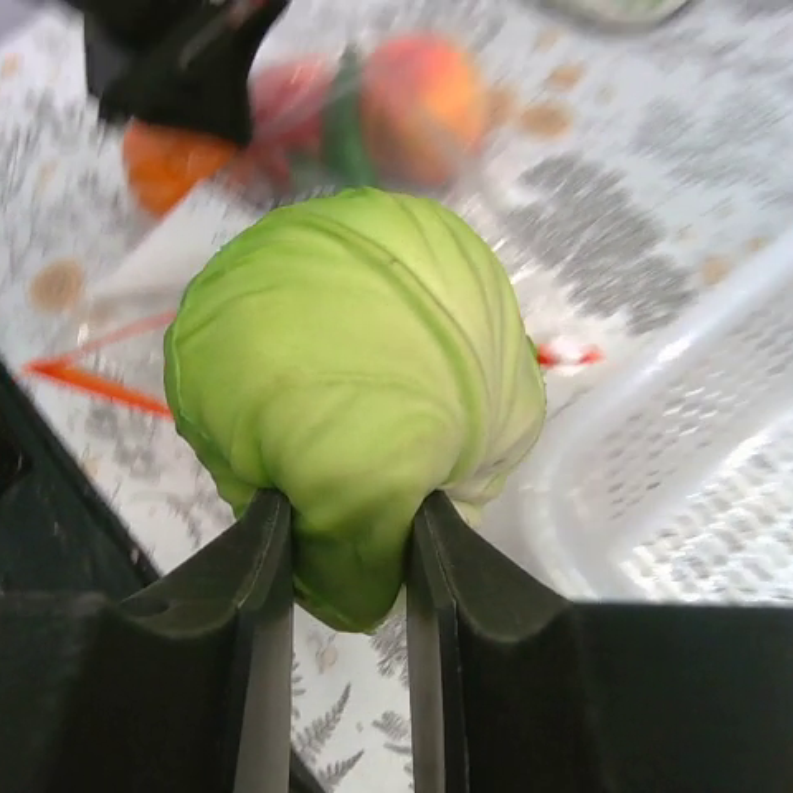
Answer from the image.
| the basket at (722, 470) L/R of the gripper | Right |
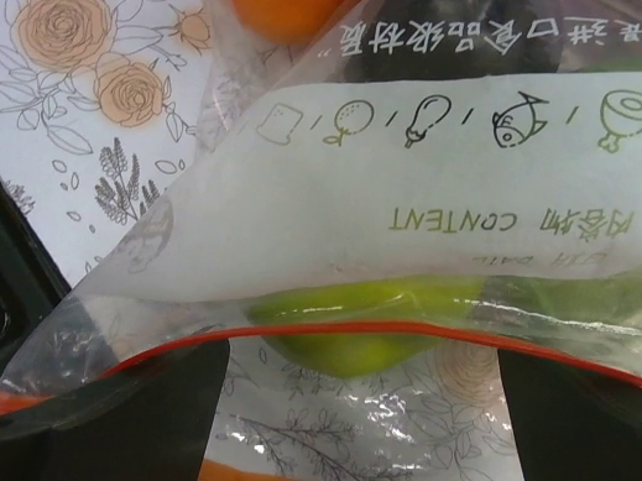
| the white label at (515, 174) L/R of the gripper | Right |
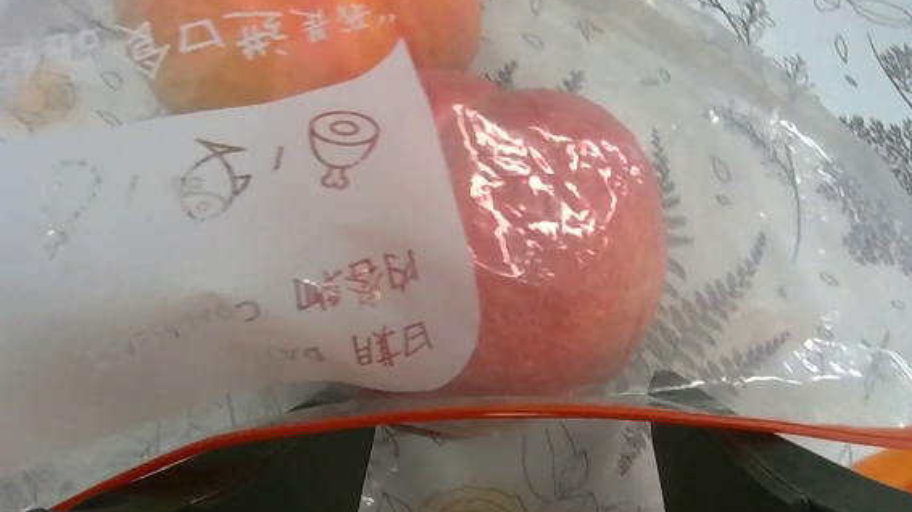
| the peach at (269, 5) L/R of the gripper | Left |
